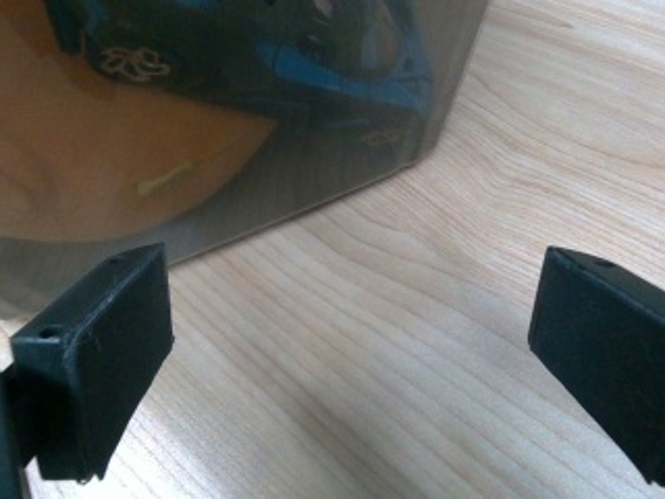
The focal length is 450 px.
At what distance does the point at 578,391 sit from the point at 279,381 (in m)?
0.086

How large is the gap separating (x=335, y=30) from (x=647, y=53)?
18.2 cm

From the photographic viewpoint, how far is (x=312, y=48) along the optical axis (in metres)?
0.117

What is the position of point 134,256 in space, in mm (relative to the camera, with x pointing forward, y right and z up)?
(86, -39, -1)

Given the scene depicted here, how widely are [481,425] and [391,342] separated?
0.035 m

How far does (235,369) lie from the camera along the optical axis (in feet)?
0.480

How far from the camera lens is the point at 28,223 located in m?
0.115

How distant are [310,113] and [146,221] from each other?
0.189ft

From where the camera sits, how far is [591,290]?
0.083 m

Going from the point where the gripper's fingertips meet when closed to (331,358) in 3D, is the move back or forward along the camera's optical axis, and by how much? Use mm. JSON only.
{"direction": "forward", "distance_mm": 35}

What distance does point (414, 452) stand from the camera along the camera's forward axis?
13.2 cm

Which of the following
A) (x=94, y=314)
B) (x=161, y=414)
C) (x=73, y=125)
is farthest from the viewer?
(x=161, y=414)

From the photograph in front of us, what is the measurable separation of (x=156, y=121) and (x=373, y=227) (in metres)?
0.089

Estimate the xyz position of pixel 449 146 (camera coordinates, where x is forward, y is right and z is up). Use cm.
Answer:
(19.4, 4.9, 4.3)

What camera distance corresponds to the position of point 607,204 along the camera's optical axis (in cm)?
17.5

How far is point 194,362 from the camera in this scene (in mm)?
148

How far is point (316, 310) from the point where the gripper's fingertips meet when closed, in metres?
0.047

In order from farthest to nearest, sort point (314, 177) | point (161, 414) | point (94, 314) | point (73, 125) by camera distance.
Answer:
point (314, 177) → point (161, 414) → point (73, 125) → point (94, 314)

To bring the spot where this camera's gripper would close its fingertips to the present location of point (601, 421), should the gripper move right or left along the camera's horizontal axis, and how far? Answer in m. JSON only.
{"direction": "right", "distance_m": 0.045}

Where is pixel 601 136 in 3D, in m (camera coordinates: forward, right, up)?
(0.193, 0.111, 0.047)

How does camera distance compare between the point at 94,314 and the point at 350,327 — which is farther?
the point at 350,327

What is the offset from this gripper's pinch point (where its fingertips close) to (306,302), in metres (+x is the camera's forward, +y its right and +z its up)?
(0.046, -0.011, -0.012)

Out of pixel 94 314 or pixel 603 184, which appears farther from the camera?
pixel 603 184

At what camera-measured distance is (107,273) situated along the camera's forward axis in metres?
0.080

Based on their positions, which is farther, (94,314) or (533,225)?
(533,225)

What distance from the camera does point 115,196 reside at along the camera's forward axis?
12.3 cm

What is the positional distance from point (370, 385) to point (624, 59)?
0.195 metres
